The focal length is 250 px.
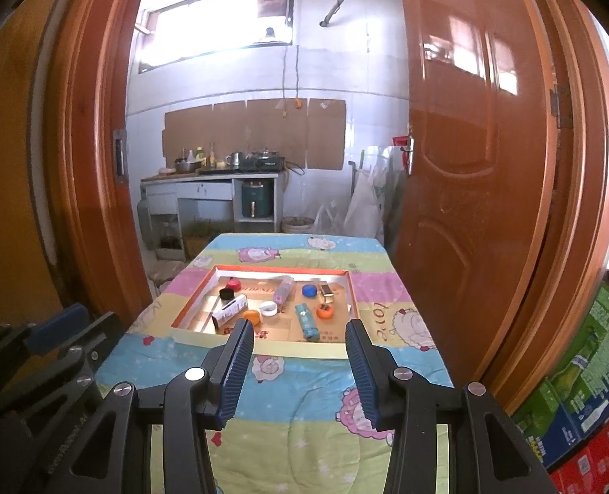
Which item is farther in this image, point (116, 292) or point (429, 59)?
point (429, 59)

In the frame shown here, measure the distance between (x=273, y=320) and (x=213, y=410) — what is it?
0.371 m

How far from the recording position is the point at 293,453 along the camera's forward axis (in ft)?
0.676

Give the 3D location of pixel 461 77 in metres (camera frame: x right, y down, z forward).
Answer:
(0.496, -0.547, 0.554)

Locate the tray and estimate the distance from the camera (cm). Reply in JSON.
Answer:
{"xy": [298, 350], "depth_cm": 34.0}

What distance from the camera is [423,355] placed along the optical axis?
344mm

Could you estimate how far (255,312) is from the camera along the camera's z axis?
42.2 cm

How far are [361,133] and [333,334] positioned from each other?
210.8 cm

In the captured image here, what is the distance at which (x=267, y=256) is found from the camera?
681mm

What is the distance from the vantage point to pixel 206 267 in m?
0.605

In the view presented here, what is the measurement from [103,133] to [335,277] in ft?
1.737

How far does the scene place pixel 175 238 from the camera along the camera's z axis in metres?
2.072

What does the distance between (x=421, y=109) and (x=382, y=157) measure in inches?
51.24

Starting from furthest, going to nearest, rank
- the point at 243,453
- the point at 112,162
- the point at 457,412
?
the point at 112,162 > the point at 243,453 > the point at 457,412

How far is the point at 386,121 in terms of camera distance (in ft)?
6.666

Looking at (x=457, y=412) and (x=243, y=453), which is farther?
(x=243, y=453)

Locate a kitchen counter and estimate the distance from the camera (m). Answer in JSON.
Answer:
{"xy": [215, 177], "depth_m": 1.750}

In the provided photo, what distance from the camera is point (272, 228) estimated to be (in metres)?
1.995

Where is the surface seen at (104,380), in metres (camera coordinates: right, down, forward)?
(-0.297, 0.193, 0.247)
